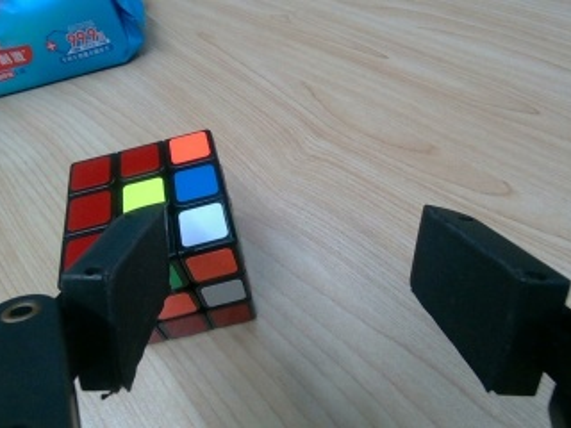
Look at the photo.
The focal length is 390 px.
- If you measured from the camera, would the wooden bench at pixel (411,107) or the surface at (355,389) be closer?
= surface at (355,389)
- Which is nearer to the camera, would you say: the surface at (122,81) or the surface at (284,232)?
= surface at (284,232)
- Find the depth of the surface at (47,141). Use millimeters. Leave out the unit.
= 240
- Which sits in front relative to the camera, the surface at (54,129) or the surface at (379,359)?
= surface at (379,359)
